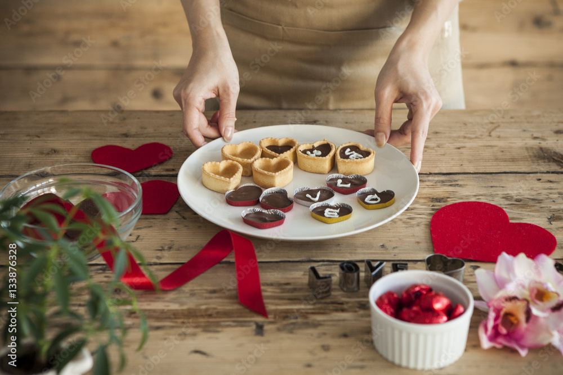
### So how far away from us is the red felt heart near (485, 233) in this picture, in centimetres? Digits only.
77.5

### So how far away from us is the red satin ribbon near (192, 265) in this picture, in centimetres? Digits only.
73.1

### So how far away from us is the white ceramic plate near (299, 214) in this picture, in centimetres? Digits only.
80.1

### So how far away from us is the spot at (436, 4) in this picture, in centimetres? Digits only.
95.1

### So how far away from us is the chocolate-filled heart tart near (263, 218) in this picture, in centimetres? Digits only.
77.7

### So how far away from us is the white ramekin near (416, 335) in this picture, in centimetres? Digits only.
60.7

